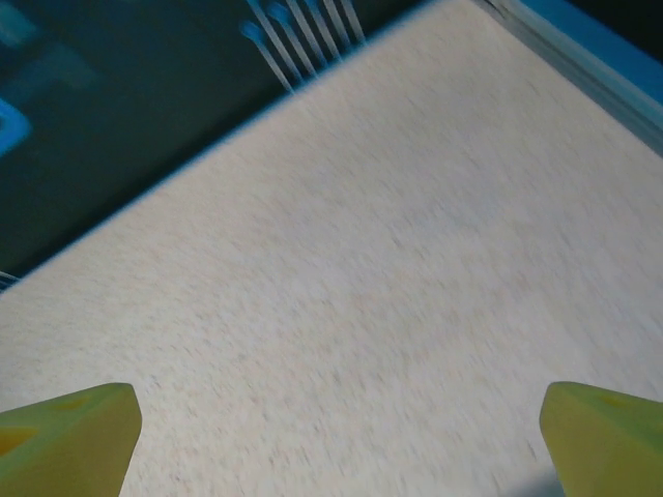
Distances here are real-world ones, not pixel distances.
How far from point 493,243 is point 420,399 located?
0.462 ft

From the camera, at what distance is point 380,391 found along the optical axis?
0.327 m

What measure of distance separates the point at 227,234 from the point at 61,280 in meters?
0.274

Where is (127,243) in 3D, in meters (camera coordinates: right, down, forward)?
(-0.268, -0.012, 0.527)

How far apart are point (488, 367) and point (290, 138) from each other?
1.096 feet

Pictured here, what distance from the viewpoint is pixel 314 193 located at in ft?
1.435

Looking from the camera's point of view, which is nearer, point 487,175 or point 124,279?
point 487,175

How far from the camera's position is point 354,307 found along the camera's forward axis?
1.199 feet

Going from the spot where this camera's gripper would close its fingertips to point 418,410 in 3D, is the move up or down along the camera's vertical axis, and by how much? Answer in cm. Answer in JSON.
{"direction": "down", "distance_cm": 8.7}

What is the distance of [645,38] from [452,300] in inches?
11.40

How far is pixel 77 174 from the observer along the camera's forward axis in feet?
1.707

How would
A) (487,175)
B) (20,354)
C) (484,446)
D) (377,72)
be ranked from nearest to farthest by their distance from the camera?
(484,446)
(487,175)
(377,72)
(20,354)

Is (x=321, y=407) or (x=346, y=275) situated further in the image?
(x=346, y=275)

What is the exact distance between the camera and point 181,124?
518 millimetres

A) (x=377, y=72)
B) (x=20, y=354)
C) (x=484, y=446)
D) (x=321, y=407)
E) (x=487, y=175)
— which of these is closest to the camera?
(x=484, y=446)

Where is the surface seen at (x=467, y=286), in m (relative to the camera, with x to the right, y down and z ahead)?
(0.111, 0.028, 0.333)

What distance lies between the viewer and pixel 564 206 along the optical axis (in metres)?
0.329

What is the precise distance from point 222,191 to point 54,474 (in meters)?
0.451

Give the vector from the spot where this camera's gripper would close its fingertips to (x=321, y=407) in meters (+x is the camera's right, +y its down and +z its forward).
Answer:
(-0.011, 0.096, 0.248)

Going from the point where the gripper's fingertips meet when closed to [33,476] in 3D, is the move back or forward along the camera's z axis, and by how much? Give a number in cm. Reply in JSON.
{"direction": "back", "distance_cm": 2.9}

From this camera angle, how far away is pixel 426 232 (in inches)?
14.46

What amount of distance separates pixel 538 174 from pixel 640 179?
73mm

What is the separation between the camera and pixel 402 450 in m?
0.303

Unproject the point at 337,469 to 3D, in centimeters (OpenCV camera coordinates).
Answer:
(0.3, 17.0, 31.6)

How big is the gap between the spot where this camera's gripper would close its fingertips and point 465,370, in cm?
24.4

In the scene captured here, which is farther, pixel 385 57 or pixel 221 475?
pixel 385 57

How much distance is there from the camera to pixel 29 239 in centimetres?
57.1
